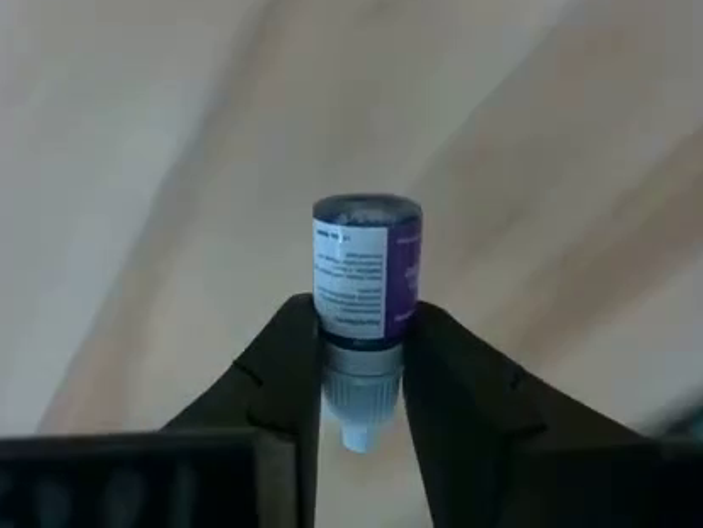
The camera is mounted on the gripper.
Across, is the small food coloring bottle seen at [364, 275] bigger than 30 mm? Nope
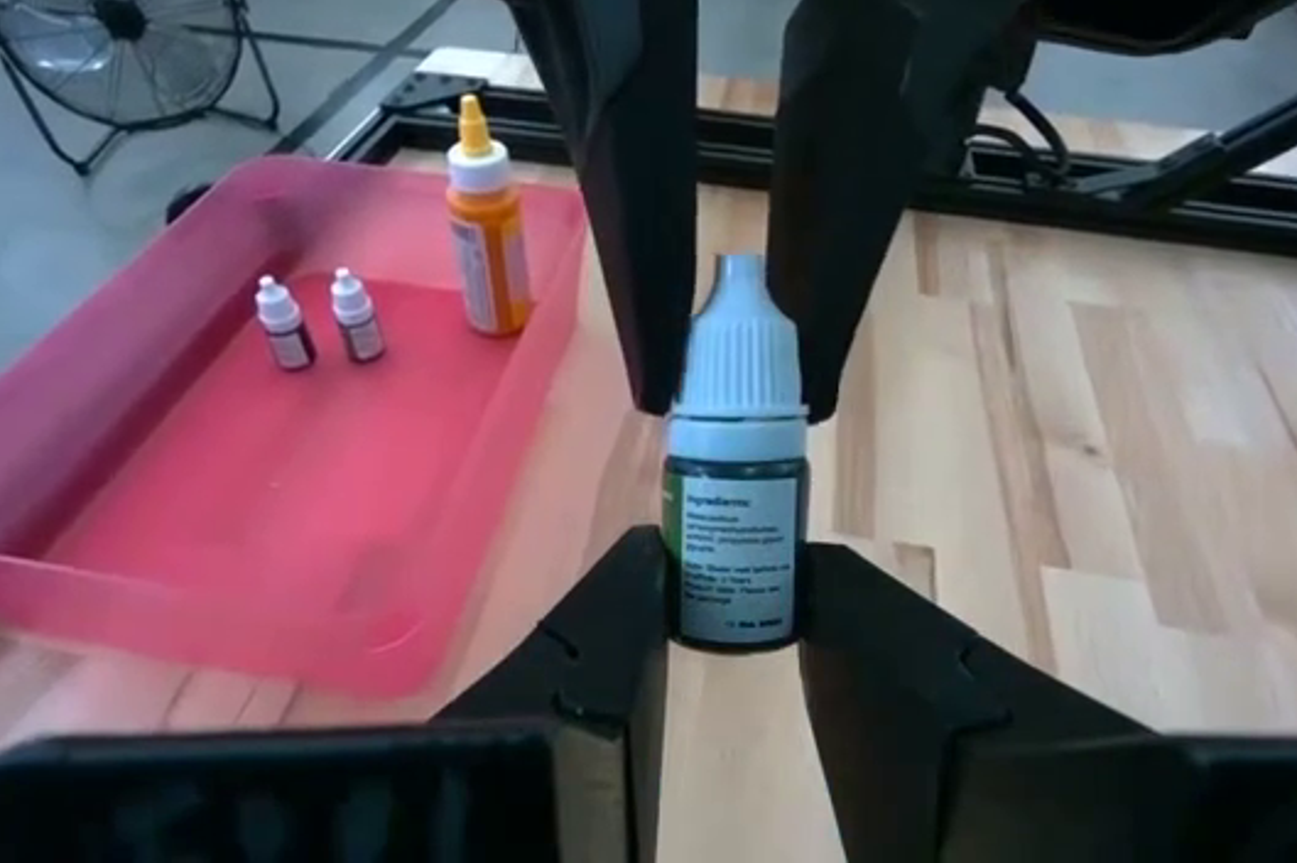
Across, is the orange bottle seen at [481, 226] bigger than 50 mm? Nope
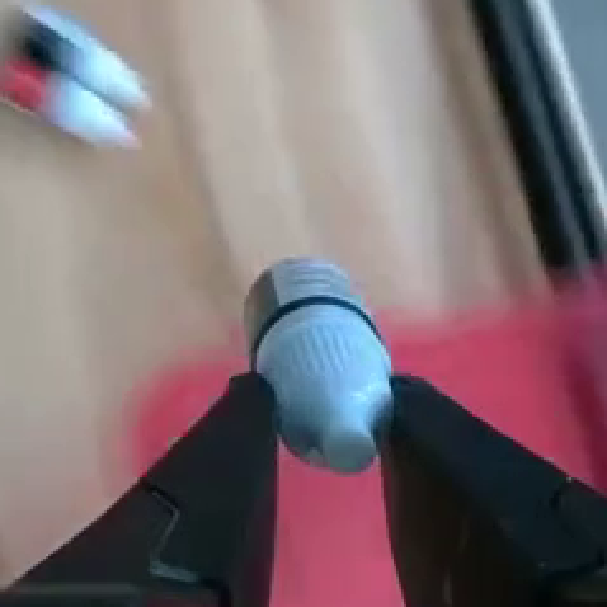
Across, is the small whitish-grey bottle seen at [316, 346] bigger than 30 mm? Nope
